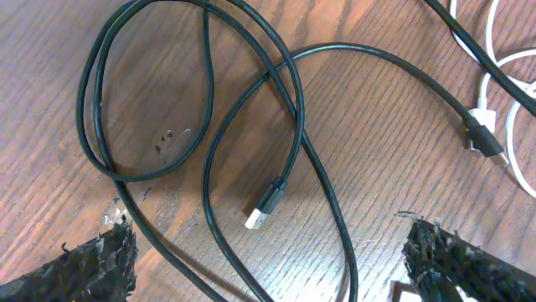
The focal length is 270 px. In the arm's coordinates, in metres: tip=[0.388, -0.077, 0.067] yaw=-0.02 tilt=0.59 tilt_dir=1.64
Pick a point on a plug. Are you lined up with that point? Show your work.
Plug: at (274, 194)
Going straight down, the gripper lands at: (272, 225)
Error right in the image ≈ 0.002 m
Error up in the image ≈ 0.019 m
Image right, in the arm's axes = (cos(yaw), sin(yaw)) = (cos(-0.02), sin(-0.02)) = (1.000, -0.020)
Image up, in the arm's axes = (-sin(yaw), cos(yaw)) = (0.020, 1.000)
Move = error right * image right + error up * image up = 0.002 * (1.000, -0.020) + 0.019 * (0.020, 1.000) = (0.002, 0.019) m
Goal = tip + move = (0.388, -0.077) + (0.002, 0.019) = (0.390, -0.058) m
Distance to move = sqrt(0.002^2 + 0.019^2) = 0.019 m
Lined up (within 0.02 m)? 0.019 < 0.02, so yes
